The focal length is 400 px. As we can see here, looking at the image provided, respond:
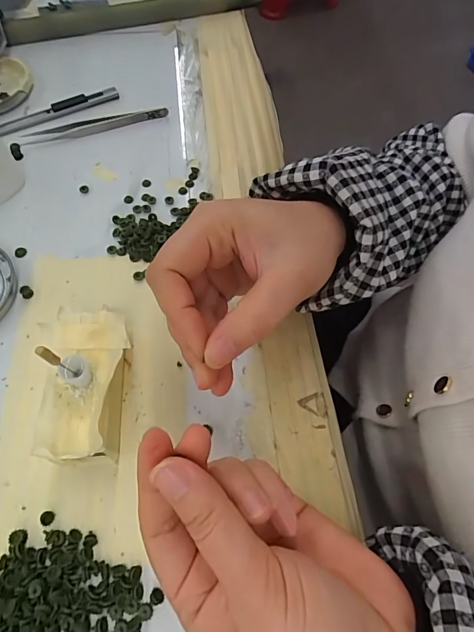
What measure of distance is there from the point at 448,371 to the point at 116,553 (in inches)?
7.86

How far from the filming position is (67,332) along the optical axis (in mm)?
227

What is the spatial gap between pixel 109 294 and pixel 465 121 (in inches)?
12.45

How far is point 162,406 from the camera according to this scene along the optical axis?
247 mm

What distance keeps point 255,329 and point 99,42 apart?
1.345ft

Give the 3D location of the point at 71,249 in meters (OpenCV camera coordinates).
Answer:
(-0.123, -0.050, 0.292)

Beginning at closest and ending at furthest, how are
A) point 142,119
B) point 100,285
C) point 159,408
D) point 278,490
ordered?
point 278,490
point 159,408
point 100,285
point 142,119

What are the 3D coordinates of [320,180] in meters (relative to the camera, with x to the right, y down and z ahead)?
(0.046, -0.075, 0.220)

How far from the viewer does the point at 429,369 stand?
0.239 meters

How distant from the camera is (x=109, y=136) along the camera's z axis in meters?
0.344

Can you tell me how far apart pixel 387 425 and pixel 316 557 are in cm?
14.9

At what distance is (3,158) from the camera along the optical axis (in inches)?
11.23

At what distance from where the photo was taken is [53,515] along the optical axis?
0.218 metres

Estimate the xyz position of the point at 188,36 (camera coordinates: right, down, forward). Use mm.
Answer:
(-52, -299, 412)

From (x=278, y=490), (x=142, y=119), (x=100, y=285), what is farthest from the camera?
(x=142, y=119)

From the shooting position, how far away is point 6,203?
1.001 feet

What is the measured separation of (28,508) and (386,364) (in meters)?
0.261

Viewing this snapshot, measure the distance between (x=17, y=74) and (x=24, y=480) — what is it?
1.218 feet

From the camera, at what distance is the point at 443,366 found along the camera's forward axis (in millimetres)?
229

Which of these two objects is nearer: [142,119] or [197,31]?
[142,119]

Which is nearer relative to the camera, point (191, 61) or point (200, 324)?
point (200, 324)

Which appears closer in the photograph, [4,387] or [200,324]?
[200,324]

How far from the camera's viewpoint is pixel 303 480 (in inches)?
9.51
